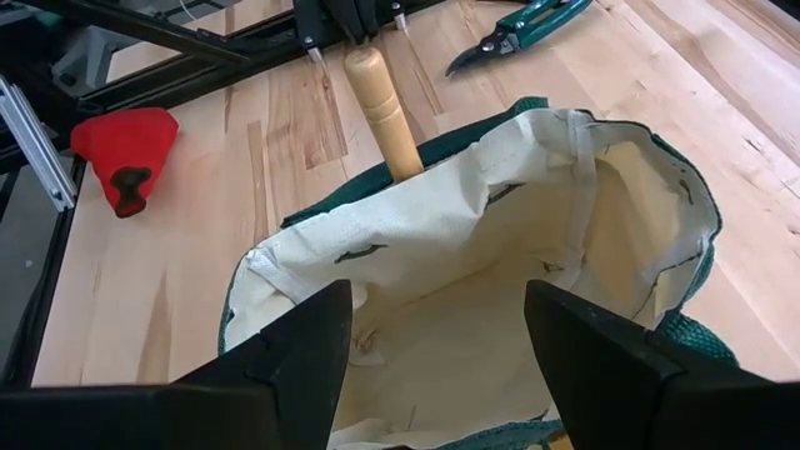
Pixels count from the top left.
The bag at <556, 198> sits 208 mm from the camera.
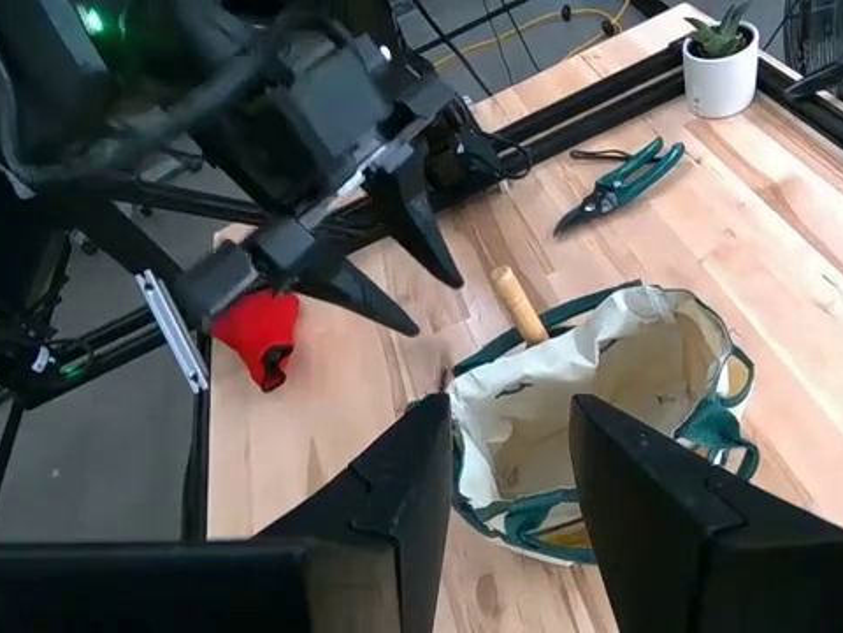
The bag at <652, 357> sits 396 mm from the camera.
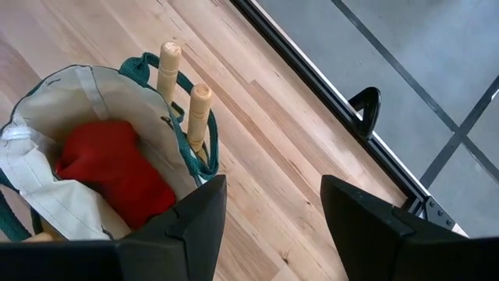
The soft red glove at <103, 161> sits 256 mm from the camera.
